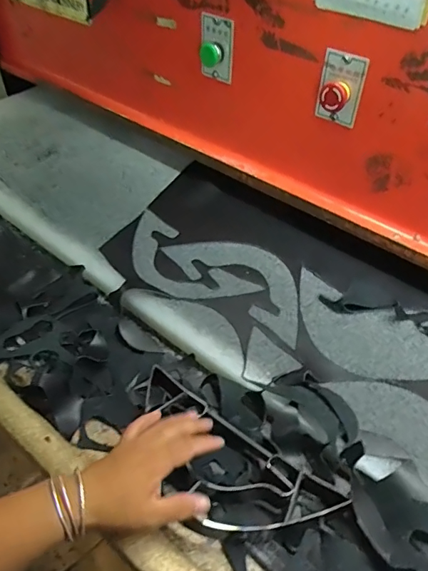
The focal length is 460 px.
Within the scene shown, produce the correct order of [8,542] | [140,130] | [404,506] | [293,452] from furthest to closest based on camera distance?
[140,130] > [293,452] > [404,506] > [8,542]

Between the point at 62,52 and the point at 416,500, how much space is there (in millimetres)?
931

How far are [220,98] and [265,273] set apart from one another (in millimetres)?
367

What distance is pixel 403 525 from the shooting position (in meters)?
0.476

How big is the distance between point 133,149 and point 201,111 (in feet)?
0.506

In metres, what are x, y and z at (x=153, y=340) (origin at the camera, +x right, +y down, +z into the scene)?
(-0.089, 0.080, 0.662)

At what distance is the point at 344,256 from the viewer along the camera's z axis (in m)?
0.729

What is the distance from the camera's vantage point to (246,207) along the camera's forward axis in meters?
0.797

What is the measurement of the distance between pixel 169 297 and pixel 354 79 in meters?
0.386

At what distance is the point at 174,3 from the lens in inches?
32.80

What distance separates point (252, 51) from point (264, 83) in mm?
71

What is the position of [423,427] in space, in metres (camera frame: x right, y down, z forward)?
(0.250, 0.169, 0.545)

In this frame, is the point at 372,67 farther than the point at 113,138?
No

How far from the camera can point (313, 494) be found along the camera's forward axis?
514 millimetres

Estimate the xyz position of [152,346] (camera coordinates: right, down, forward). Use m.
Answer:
(-0.088, 0.087, 0.652)

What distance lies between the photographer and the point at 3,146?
2.680ft

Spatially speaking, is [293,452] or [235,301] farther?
[235,301]

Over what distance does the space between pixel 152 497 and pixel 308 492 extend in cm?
19.7

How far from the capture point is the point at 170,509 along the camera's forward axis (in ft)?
1.404

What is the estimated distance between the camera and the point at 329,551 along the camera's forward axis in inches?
18.48

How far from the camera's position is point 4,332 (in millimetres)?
622

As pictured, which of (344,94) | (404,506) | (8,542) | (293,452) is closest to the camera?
(8,542)

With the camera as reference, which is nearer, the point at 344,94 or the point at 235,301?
the point at 344,94
